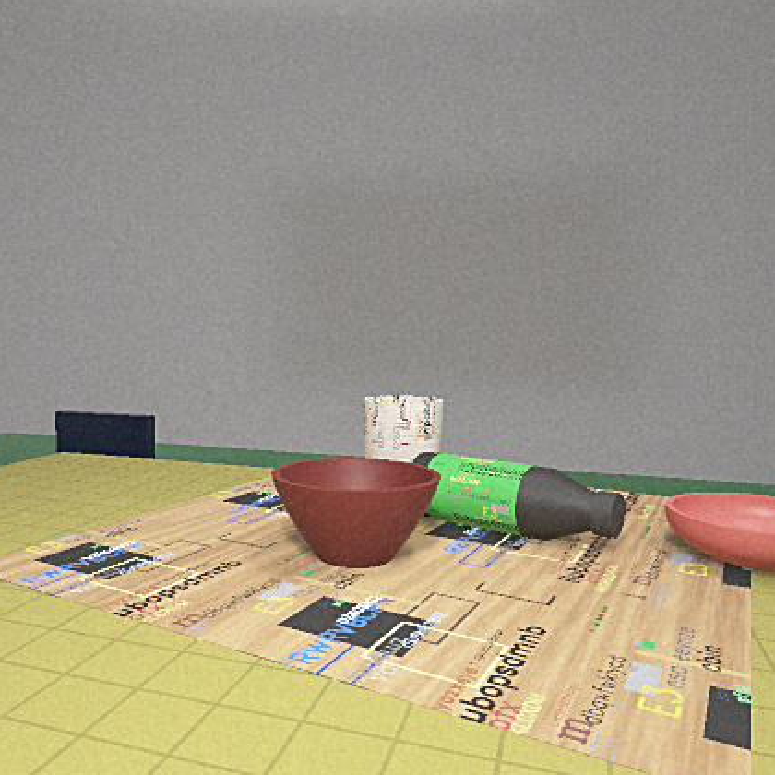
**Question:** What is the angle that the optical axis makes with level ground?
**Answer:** 4 deg

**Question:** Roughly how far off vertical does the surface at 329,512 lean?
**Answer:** 25 deg

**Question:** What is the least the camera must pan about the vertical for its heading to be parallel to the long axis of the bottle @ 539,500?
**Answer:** 55 deg

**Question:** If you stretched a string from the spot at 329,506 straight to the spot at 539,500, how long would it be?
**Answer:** 0.158 metres

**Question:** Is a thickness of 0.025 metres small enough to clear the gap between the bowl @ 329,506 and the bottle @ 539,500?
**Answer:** yes

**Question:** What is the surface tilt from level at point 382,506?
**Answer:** 69 deg

